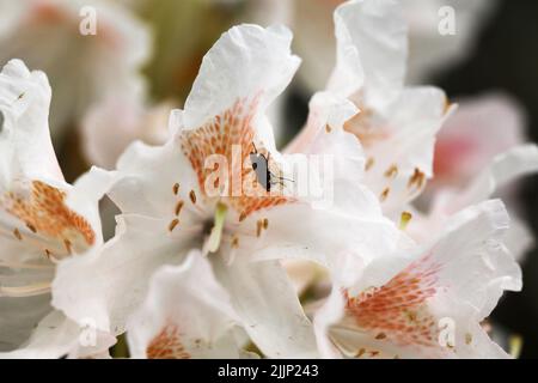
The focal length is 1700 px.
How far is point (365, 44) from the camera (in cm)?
35.6
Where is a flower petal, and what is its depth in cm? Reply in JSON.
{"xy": [116, 272], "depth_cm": 31.4}
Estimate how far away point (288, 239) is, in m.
0.318
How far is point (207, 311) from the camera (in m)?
0.298
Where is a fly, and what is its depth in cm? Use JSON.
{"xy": [264, 170], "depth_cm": 31.4}
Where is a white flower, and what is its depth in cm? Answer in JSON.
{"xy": [228, 217], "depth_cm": 32.4}
